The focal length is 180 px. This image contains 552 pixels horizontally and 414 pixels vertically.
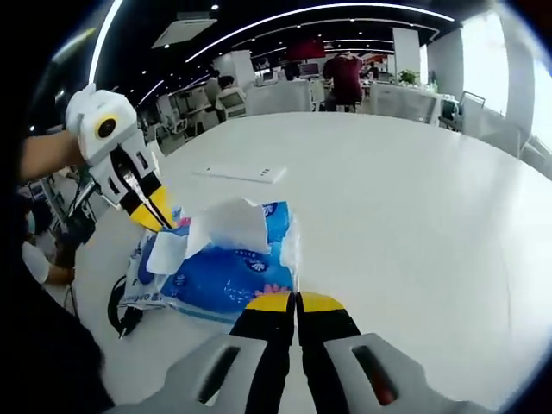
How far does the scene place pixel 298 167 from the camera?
402 millimetres

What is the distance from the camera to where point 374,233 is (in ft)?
0.782

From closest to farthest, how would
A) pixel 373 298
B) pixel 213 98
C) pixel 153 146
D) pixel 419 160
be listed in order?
1. pixel 373 298
2. pixel 419 160
3. pixel 153 146
4. pixel 213 98

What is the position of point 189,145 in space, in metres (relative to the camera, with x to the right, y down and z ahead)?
(-0.527, -0.338, 0.801)

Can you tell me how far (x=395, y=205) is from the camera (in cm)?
27.0

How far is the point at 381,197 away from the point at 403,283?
159 millimetres

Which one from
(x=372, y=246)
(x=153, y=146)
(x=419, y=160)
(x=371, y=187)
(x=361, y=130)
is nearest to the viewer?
(x=372, y=246)

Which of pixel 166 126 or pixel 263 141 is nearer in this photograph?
pixel 263 141

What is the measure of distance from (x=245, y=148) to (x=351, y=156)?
1.103 ft

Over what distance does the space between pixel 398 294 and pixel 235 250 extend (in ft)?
0.599

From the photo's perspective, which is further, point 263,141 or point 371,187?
point 263,141

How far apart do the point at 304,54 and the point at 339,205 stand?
311.0cm

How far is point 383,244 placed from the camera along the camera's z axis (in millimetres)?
222

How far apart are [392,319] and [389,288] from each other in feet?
0.128

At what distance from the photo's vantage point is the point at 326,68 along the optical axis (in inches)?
71.42

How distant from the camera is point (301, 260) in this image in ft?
0.748

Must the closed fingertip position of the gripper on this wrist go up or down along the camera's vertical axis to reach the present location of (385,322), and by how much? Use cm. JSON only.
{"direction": "down", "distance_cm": 6.5}

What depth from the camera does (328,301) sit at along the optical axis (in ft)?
0.305

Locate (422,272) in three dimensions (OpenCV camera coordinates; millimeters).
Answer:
(167, 80, 177)

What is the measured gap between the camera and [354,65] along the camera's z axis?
5.373 feet

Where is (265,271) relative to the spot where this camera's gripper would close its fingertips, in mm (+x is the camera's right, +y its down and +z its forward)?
(-31, -8, 7)

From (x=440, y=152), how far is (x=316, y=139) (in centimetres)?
39.8

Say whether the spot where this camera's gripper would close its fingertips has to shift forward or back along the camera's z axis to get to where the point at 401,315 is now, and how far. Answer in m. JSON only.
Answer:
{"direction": "forward", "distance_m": 0.020}

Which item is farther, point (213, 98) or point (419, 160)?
point (213, 98)

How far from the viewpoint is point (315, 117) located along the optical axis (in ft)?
2.381

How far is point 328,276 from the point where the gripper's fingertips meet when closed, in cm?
8.8

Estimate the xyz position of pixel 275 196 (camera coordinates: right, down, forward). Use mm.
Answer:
(-27, -26, 336)
